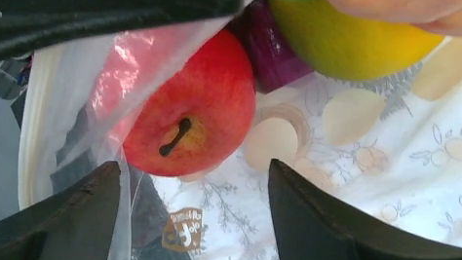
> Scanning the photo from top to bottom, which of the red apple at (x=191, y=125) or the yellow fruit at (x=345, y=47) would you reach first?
the yellow fruit
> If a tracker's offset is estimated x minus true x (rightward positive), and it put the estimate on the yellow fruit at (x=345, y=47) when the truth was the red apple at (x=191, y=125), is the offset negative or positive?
positive
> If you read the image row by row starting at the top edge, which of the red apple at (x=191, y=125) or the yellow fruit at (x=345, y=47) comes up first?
the yellow fruit
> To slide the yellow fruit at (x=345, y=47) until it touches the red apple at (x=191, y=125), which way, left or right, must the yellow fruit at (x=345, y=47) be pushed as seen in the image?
left
